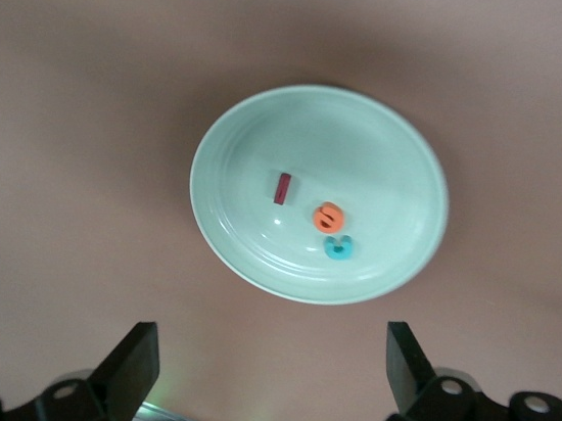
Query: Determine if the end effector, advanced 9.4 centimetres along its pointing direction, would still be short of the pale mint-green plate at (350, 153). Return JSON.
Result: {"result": true}
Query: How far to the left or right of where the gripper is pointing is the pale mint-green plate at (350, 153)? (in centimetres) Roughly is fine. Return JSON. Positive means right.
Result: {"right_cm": 5}
